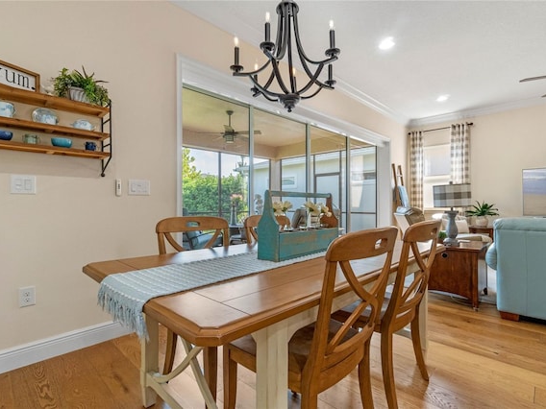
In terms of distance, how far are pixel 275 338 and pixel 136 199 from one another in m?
1.83

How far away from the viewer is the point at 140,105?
2.30 m

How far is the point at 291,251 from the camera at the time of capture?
1430 mm

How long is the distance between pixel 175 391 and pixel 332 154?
4073 millimetres

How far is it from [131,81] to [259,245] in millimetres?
1742

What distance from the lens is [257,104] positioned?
3.39 m

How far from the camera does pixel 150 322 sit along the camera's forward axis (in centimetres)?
140

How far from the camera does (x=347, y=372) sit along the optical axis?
42.8 inches

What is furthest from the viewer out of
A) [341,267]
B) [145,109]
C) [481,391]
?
[145,109]

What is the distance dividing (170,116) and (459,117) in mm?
5675

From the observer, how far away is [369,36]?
120 inches

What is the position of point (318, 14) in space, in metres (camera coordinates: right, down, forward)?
(0.42, -1.75, 2.68)

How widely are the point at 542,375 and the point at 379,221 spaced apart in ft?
13.7

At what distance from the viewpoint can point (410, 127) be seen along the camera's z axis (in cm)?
629

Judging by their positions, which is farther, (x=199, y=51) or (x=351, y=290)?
(x=199, y=51)

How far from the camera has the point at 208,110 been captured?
315 cm

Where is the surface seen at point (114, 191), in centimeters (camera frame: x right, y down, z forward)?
(-117, -10, 217)

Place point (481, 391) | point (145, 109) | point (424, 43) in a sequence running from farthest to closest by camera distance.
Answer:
point (424, 43), point (145, 109), point (481, 391)

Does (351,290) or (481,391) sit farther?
(481,391)

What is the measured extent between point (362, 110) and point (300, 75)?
1557 mm

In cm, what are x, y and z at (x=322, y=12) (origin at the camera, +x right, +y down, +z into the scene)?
(45, -175, 264)

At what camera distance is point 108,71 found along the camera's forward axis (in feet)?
7.00

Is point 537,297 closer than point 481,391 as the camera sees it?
No
